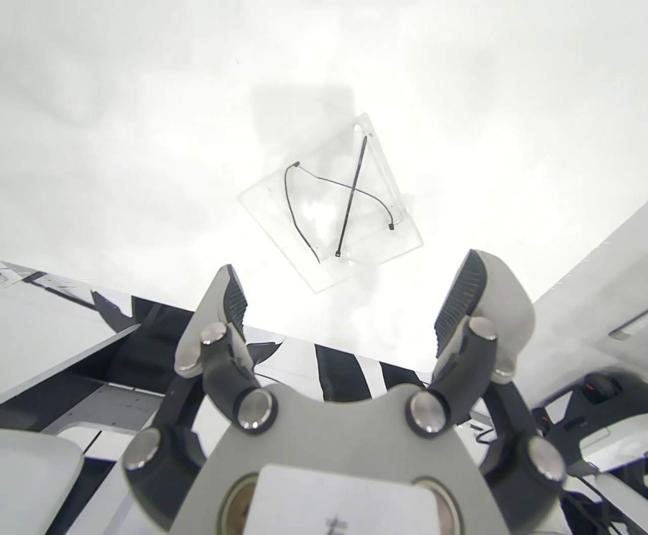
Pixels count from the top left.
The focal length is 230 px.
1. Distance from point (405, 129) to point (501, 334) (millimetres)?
The distance of point (501, 334) from point (405, 129) is about 145 millimetres.
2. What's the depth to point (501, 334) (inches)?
The depth of point (501, 334) is 3.0 inches.
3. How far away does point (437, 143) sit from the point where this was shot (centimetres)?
Relative to the camera, point (437, 143) sits at a depth of 16.7 centimetres.
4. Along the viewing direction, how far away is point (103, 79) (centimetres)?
Seen from the camera, point (103, 79) lies at a depth of 14.7 centimetres.
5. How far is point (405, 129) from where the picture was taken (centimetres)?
Point (405, 129) has a depth from the camera of 16.3 centimetres.
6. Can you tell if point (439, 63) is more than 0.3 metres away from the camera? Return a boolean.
false
